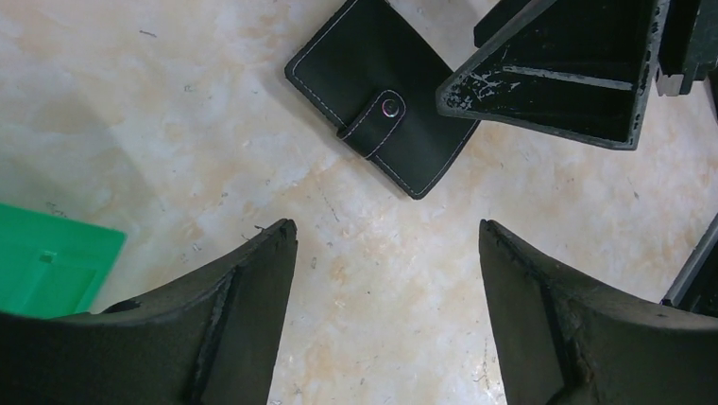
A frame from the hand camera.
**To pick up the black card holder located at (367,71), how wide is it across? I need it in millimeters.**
The black card holder located at (367,71): about 104 mm.

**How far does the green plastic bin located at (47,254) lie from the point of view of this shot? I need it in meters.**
0.133 m.

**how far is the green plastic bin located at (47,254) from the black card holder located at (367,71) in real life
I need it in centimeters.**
Roughly 15.6 cm.

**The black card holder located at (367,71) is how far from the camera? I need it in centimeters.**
About 21.9 cm from the camera.

